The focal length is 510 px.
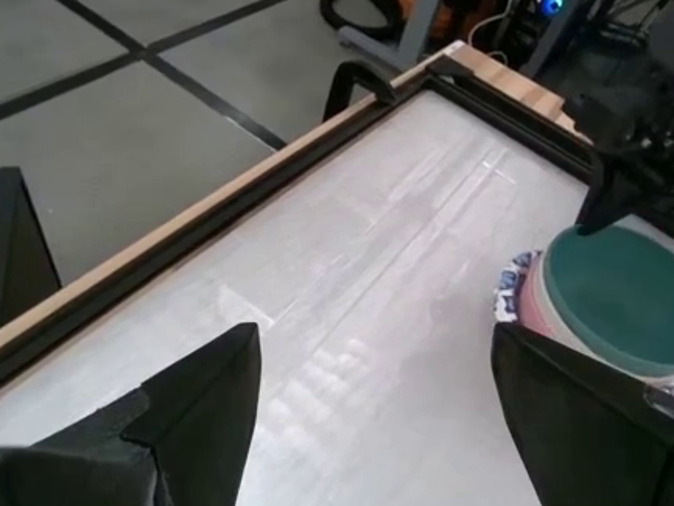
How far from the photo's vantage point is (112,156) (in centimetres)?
173.2

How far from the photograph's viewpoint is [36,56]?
1981mm

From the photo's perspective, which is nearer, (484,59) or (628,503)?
(628,503)

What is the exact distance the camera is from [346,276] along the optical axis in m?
0.540

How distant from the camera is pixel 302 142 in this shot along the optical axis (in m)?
0.639

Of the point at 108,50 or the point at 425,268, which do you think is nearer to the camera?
the point at 425,268

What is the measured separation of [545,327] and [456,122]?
0.430m

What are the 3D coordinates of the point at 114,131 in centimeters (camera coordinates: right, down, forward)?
(-80.9, -44.0, 181.5)

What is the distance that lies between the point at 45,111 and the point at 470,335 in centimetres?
184.5

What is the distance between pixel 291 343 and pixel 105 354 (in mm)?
163

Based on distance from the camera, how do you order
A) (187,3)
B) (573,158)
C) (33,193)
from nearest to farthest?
(573,158) → (33,193) → (187,3)

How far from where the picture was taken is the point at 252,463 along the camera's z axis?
396 mm

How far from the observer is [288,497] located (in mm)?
386

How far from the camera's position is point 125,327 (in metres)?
0.443

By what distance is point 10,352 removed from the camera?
387 mm

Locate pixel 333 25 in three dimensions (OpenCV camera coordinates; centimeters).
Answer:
(-1.8, -122.3, 272.3)

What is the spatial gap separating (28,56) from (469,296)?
2127mm

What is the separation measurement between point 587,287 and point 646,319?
0.178 feet

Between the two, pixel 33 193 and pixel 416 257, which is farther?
pixel 33 193

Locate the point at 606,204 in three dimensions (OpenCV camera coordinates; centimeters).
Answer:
(23.9, -4.3, 45.0)

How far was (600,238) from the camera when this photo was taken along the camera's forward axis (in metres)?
0.478

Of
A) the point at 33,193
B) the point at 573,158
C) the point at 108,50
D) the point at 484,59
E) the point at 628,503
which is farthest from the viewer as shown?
the point at 108,50

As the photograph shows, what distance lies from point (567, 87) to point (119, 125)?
2.208 m
